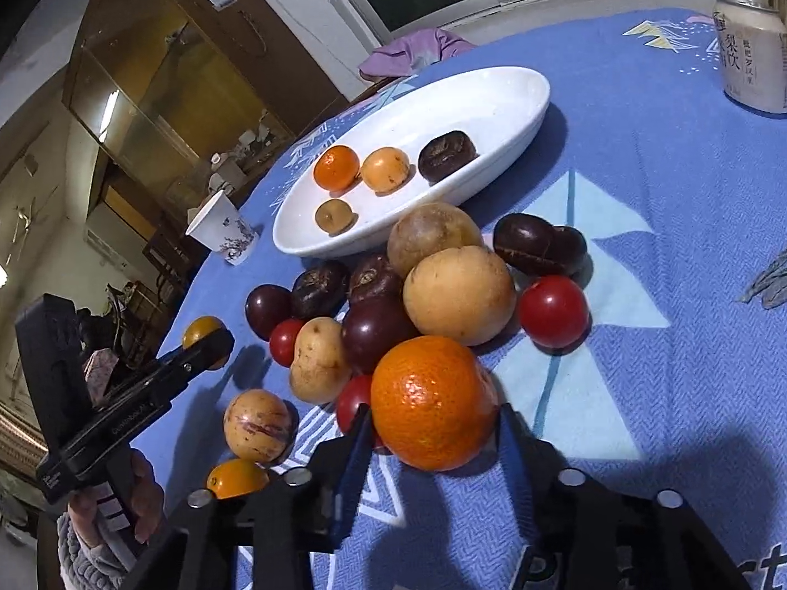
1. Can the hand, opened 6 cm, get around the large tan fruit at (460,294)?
yes
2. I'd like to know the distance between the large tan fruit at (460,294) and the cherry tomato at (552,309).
3 cm
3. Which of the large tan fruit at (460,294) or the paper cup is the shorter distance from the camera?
the large tan fruit
